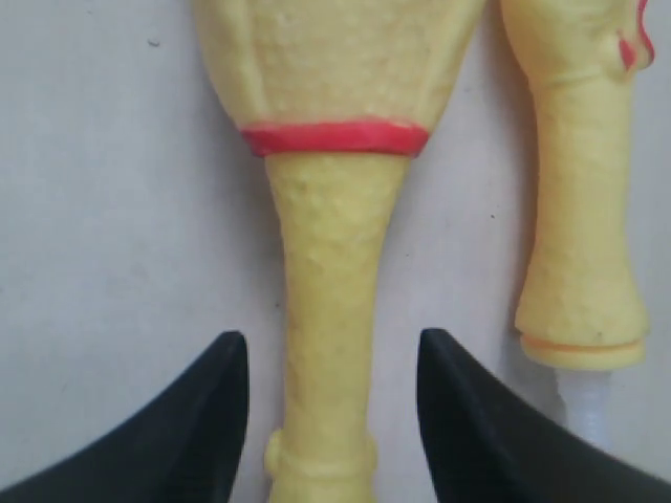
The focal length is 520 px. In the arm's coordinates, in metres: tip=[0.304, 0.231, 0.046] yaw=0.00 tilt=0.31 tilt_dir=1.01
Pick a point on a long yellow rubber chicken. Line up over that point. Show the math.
Long yellow rubber chicken: at (333, 88)
Spot straight below the gripper: (321, 347)
Error right in the image ≈ -0.001 m
Error up in the image ≈ 0.064 m
Image right, in the arm's axes = (cos(yaw), sin(yaw)) = (cos(0.00), sin(0.00)) = (1.000, 0.000)
Image up, in the arm's axes = (-sin(yaw), cos(yaw)) = (0.000, 1.000)
Move = error right × image right + error up × image up = -0.001 × (1.000, 0.000) + 0.064 × (0.000, 1.000) = (-0.001, 0.064) m
Goal = tip + move = (0.304, 0.231) + (-0.001, 0.064) = (0.303, 0.295) m
Length of the move = √((-0.001)² + 0.064²) = 0.064 m
Lined up before the move (within 0.02 m)? 0.064 ≥ 0.02, so no
